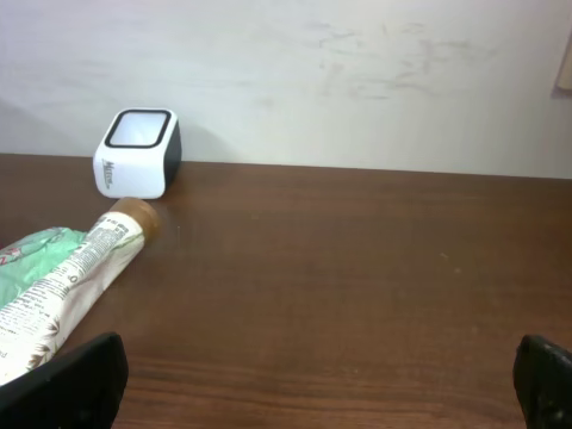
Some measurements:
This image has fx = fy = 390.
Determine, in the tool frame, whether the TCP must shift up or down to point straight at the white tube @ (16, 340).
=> down
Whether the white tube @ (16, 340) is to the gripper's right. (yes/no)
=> no
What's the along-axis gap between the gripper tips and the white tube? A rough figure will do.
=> 0.13 m
